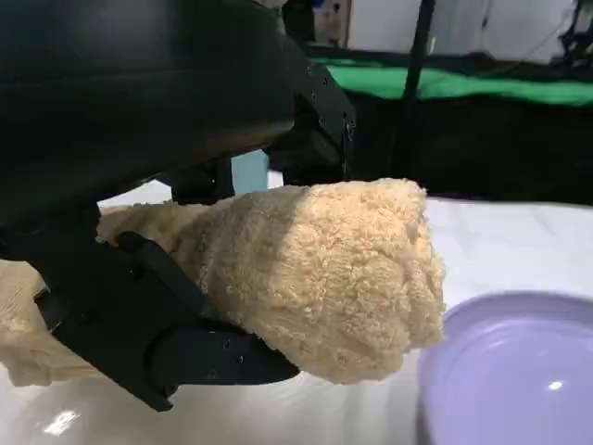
Which has more distance from the camera: the point at x=252, y=387 or the point at x=533, y=298?
Answer: point at x=533, y=298
dist the point at x=463, y=331 to the point at x=422, y=428? (Unit: mm) No need to be exact. Digits only.
Answer: 72
i need the depth for the point at x=514, y=386
(Unit: mm) No need to be exact. Digits only.
Answer: 199
